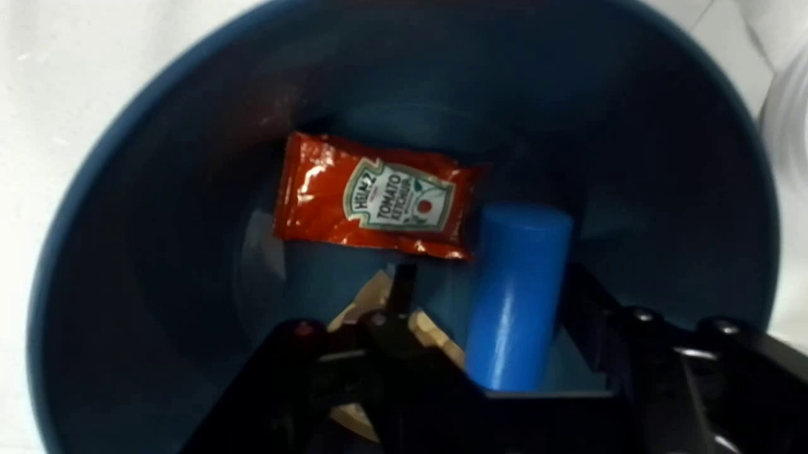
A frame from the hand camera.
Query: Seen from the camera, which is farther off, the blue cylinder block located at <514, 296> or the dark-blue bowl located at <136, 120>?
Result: Looks like the blue cylinder block.
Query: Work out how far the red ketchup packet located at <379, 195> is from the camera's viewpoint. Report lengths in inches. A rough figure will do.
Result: Its depth is about 6 in.
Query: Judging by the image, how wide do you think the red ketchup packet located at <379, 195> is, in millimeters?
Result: Best guess: 33 mm.
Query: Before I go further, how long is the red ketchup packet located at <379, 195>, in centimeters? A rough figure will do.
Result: I make the red ketchup packet located at <379, 195> about 6 cm.
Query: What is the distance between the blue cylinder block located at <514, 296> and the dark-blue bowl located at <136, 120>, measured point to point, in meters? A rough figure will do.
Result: I'd say 0.11 m.
